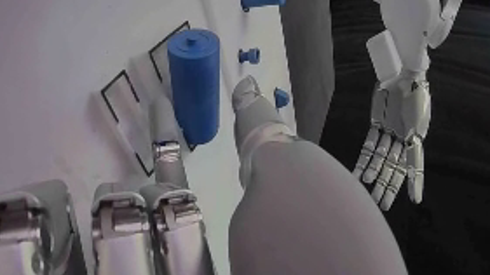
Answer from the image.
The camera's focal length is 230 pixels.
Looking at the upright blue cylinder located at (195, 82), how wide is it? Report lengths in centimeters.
~3.0 centimetres
